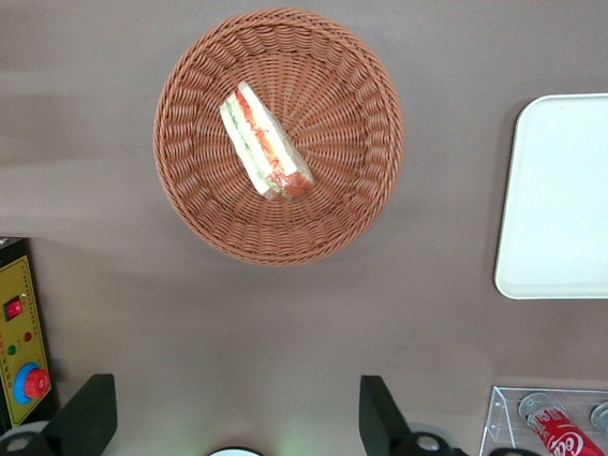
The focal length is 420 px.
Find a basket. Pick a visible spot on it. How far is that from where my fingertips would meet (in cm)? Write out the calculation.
Where the fingertips would meet: at (241, 381), depth ≈ 16.3 cm
Basket: at (315, 75), depth ≈ 49.8 cm
Forward = object depth − fingertip depth = 49.8 − 16.3 = 33.5 cm
Right of the fingertips ≈ 6.5 cm
Down from the fingertips ≈ -25.9 cm
Straight-line distance = √(forward² + right² + down²) = √(33.5² + 6.5² + (-25.9)²) = 42.8 cm
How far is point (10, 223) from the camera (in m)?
0.60
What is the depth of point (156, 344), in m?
0.65
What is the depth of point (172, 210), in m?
0.58
